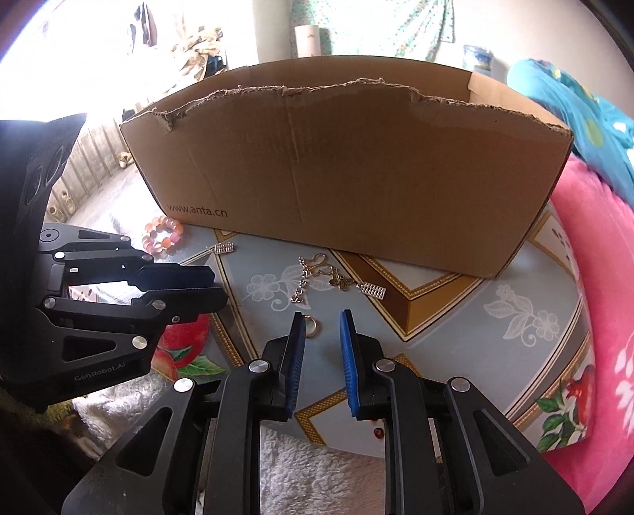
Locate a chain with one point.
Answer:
(304,273)

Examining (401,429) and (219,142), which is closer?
(401,429)

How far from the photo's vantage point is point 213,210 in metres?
0.167

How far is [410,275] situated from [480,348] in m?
0.064

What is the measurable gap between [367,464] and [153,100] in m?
2.482

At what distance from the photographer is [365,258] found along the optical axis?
0.519ft

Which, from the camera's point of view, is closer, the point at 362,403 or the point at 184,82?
the point at 362,403

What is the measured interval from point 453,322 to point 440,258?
1.53 inches

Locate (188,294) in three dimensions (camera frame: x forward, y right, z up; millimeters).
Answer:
(109, -68, -17)

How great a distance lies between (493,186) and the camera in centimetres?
8.8

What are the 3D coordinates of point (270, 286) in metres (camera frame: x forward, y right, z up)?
(0.151, -0.034, -0.017)

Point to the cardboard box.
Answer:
(349, 174)

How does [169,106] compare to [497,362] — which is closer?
[497,362]

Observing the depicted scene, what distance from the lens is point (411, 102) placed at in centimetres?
7.4

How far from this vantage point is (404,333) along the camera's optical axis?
0.124m

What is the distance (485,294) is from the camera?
0.422 ft

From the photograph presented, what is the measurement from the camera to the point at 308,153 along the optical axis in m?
0.108

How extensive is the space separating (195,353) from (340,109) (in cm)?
14.9

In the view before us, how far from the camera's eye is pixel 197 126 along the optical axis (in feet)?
0.351
